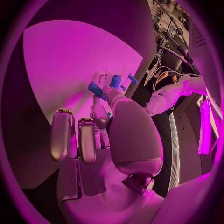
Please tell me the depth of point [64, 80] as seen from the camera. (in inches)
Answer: Estimated at 3.0 inches.
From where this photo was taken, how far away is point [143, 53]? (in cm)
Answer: 23.5 centimeters from the camera.
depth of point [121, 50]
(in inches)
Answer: Looks like 5.0 inches.
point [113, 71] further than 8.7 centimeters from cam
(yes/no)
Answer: Yes.
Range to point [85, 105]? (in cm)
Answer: 15.5 centimeters from the camera.
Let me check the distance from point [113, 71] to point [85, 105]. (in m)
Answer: Somewhere around 0.101 meters.
